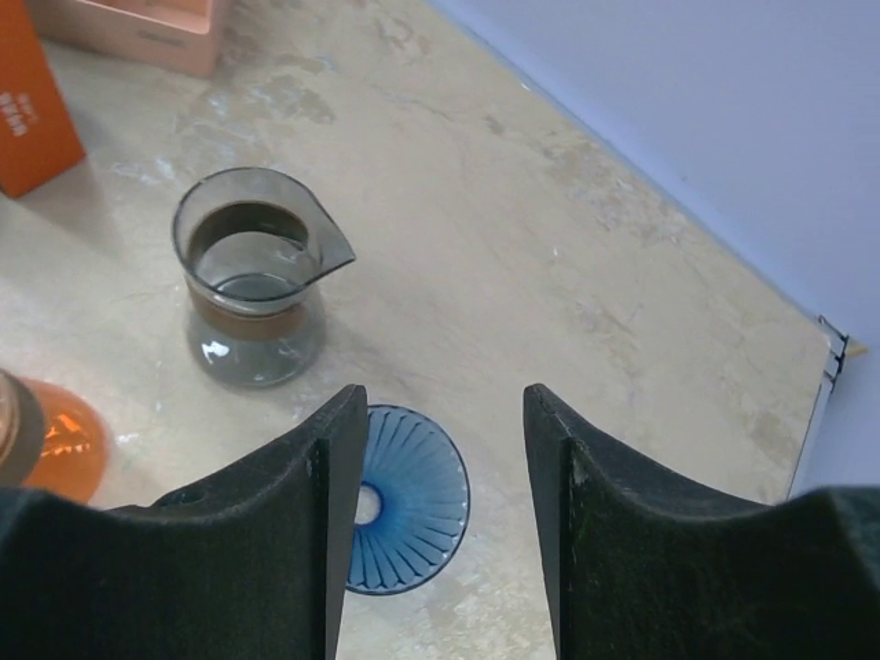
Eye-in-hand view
The Euclidean distance from the gripper fingertips to the box at (41, 145) is 34 centimetres.
